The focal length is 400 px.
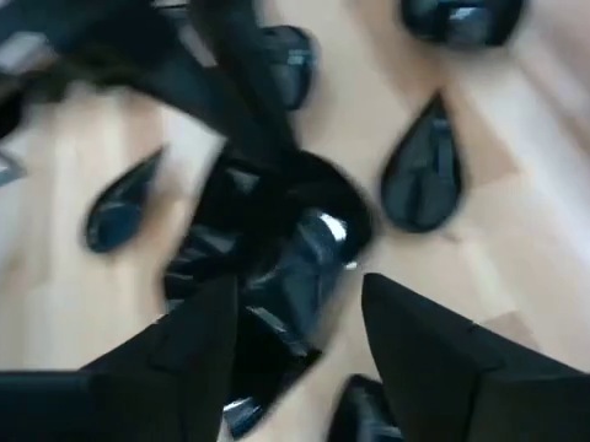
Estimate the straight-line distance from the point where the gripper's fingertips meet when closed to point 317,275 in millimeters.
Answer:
25

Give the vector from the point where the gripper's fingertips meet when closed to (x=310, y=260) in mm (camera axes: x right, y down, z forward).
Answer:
(3, -7, 25)

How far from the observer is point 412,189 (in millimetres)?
250

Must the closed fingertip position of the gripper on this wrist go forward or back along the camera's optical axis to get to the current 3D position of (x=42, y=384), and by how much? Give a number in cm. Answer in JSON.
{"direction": "back", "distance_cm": 7.7}

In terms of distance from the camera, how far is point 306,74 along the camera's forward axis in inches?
11.56

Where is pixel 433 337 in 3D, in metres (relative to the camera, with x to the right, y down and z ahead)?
(0.024, 0.020, 0.072)

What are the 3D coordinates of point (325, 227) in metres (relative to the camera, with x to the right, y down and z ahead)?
(0.010, 0.002, 0.137)

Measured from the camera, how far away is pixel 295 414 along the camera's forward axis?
21.5 cm

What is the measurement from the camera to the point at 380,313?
0.093m

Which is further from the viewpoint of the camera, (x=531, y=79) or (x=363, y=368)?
(x=531, y=79)

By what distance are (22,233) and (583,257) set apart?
1.295 ft

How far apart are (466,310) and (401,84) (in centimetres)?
16.8

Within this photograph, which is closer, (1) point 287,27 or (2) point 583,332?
(2) point 583,332

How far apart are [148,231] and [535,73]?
0.290 m

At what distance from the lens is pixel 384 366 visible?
0.092 meters

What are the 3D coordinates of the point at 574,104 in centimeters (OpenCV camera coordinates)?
(17.4, -7.2, 26.0)

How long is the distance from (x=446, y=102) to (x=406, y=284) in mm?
118

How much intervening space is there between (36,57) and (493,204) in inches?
9.32

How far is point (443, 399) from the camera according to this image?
6.9 centimetres

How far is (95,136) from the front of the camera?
0.350m

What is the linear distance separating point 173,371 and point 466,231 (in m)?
0.218

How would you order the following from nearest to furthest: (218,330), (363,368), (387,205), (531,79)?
(218,330) < (363,368) < (387,205) < (531,79)

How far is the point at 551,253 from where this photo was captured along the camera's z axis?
22.4 cm

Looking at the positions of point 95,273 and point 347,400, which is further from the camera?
point 95,273

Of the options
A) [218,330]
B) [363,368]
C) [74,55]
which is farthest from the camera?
[363,368]

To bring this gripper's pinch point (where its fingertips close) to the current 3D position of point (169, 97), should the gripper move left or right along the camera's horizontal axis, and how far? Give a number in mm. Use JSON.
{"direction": "left", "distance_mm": 41}

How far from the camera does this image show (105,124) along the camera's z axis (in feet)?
1.160
